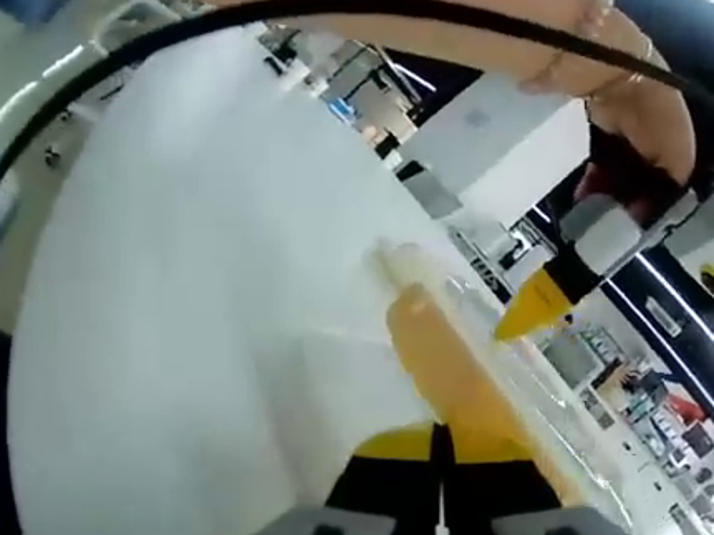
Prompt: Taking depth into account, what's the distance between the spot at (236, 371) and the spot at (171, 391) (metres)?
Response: 0.041 metres

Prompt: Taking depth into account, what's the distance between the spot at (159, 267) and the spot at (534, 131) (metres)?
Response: 3.225 metres

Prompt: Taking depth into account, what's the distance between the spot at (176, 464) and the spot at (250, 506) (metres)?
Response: 0.032 metres

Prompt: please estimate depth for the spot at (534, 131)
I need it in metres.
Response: 2.657 metres

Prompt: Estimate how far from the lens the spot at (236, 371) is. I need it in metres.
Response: 0.161 metres

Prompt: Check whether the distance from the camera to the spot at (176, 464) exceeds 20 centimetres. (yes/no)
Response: no

